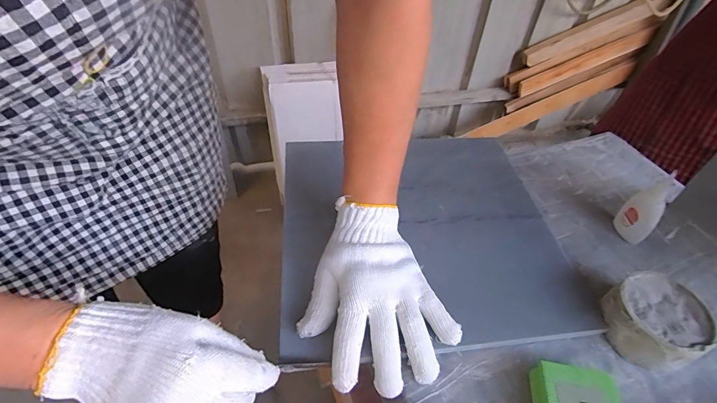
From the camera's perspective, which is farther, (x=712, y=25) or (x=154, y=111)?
(x=712, y=25)

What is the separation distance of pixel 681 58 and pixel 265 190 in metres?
1.088

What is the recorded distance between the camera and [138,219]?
1.589 ft

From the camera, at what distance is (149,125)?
1.303 feet

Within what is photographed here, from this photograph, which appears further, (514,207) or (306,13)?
(306,13)

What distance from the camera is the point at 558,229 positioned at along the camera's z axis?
1.449ft

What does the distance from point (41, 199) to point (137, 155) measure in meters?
0.092

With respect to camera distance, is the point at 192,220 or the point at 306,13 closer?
the point at 192,220

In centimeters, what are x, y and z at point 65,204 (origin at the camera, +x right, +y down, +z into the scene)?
(-28.9, 0.3, 39.9)

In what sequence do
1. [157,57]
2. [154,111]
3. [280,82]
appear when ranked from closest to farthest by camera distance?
[157,57] < [154,111] < [280,82]

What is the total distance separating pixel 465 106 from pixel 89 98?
1327 millimetres

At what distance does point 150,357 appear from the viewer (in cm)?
24.2

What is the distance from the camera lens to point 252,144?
4.188 ft

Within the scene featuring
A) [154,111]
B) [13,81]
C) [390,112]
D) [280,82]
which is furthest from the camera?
[280,82]

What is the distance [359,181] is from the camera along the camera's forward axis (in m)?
0.344

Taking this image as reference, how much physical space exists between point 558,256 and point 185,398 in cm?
37.6

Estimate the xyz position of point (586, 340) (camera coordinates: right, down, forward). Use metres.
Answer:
(0.221, 0.135, 0.352)

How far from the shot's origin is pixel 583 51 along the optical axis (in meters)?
1.379

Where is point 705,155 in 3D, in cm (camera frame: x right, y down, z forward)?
(54.1, -7.2, 56.0)

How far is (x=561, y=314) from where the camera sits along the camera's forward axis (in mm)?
355

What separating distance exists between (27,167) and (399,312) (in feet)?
1.150

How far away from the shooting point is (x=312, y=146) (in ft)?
1.723

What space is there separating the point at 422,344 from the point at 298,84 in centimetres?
94.6
